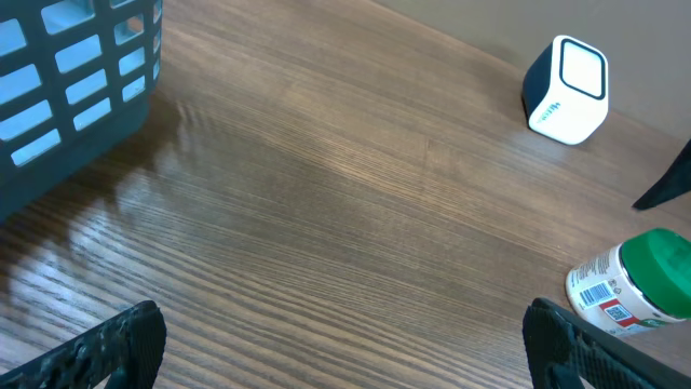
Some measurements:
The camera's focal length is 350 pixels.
- From this vantage point, how far off is the barcode at (596, 295)? Reply in plain English.
- Around 29.3 centimetres.
- Tell me which way, left or right, the TCP should go for the jar at (627, 287). Reply in plain English.
- Should be right.
- Does the barcode at (596, 295) lie on the left-hand or right-hand side of the gripper? Reply in plain English.
- Right.
- Still short of the jar at (627, 287) after the jaws advance 6 centimetres straight ahead? True or false?
- true
